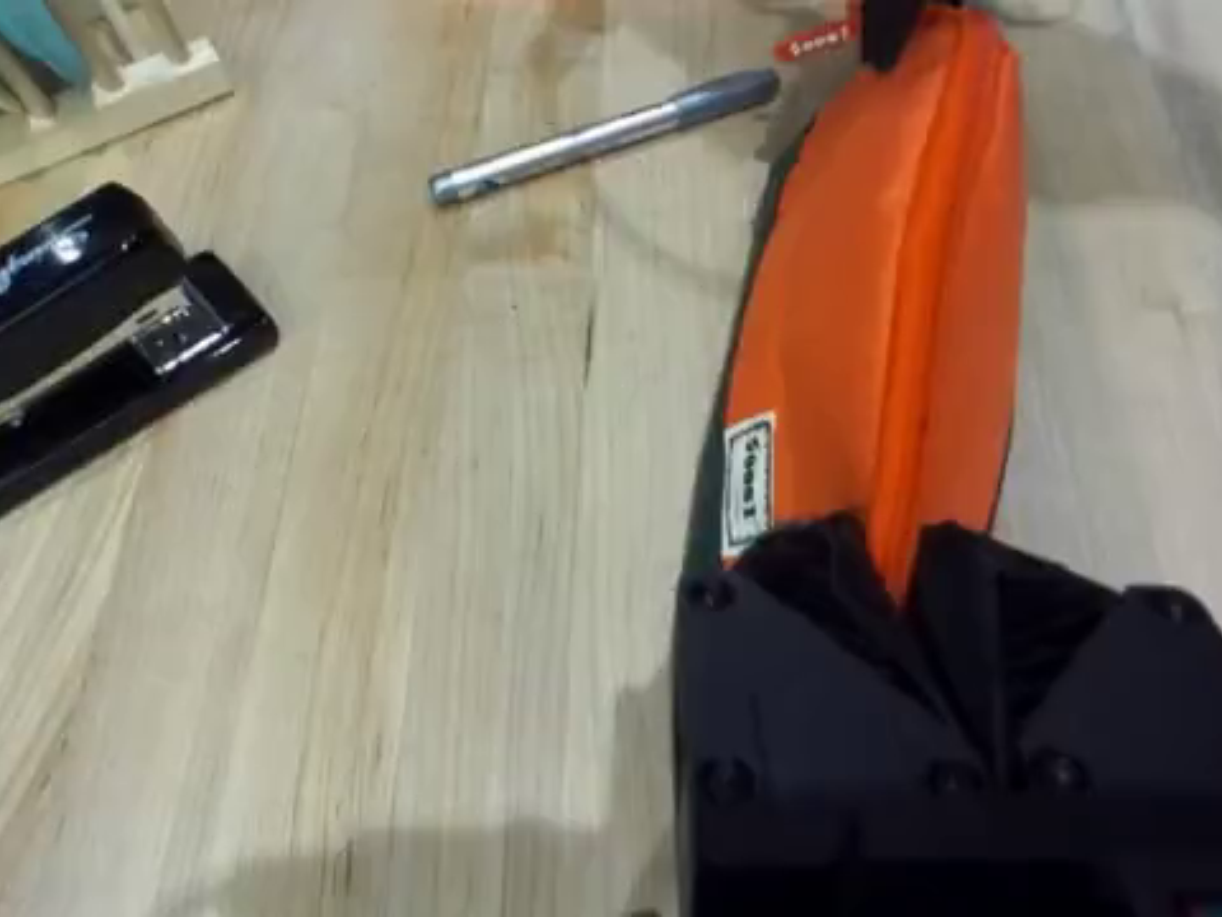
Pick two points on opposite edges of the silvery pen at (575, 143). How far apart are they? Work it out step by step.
Real span ≈ 14.3 cm
Endpoints: (428, 191), (779, 79)
Span in pixels = √((779 − 428)² + (191 − 79)²) = 368 px
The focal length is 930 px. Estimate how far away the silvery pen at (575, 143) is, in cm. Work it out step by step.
Distance = focal length × real span / span in pixels = 930 × 14.3 / 368 = 36.1 cm
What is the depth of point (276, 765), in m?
0.253
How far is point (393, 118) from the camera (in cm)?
35.8
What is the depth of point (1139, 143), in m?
0.368
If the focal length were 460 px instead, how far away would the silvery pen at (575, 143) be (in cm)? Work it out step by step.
Distance = focal length × real span / span in pixels = 460 × 14.3 / 368 = 17.9 cm
